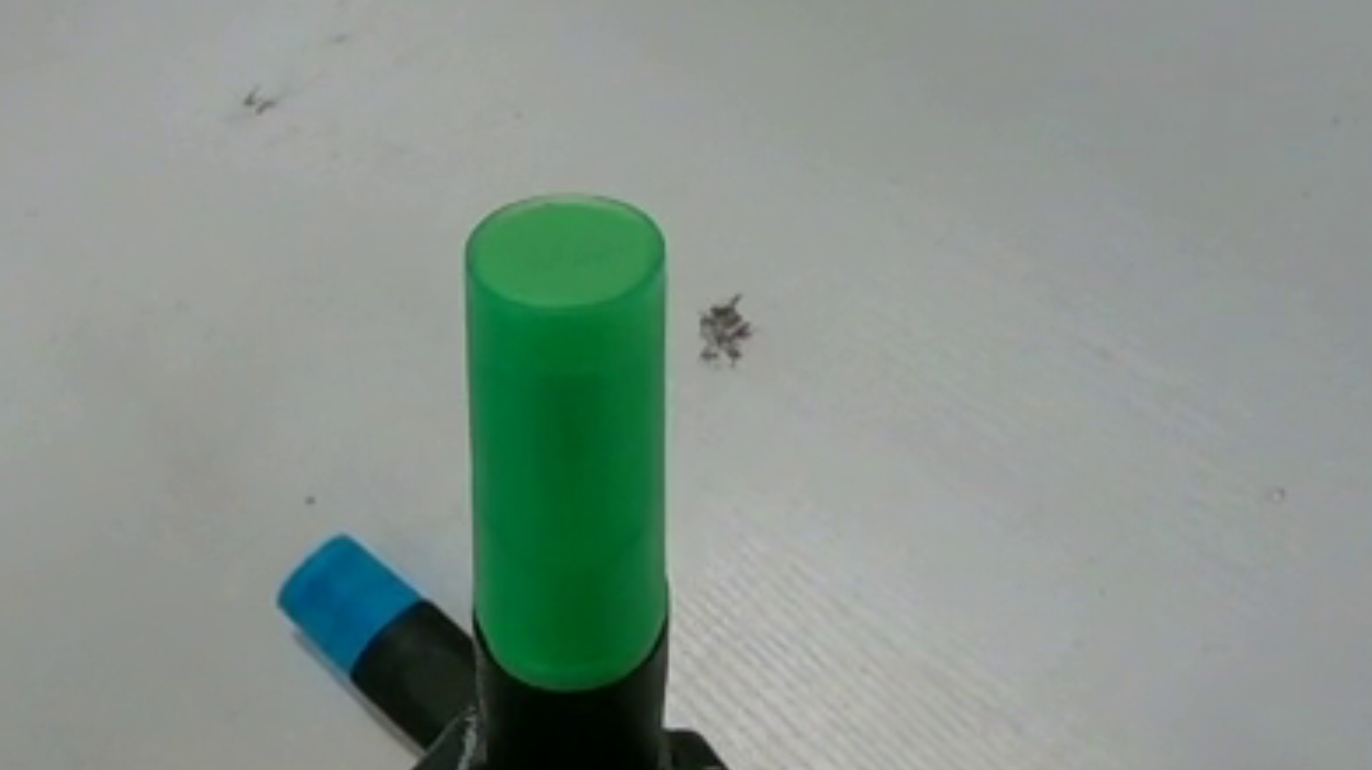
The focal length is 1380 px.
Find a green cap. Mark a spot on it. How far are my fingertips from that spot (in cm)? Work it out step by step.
Where the fingertips would meet: at (572, 754), depth ~ 14.9 cm
Green cap: at (565, 271), depth ~ 9.4 cm
Ahead = object depth - fingertip depth = 9.4 - 14.9 = -5.5 cm
Right of the fingertips ~ -0.1 cm
Down from the fingertips ~ -4.1 cm
Straight-line distance = sqrt(ahead**2 + right**2 + down**2) = sqrt((-5.5)**2 + (-0.1)**2 + (-4.1)**2) = 6.9 cm
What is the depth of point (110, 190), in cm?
46.0
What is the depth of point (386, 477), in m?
0.371
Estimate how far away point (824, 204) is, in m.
0.381
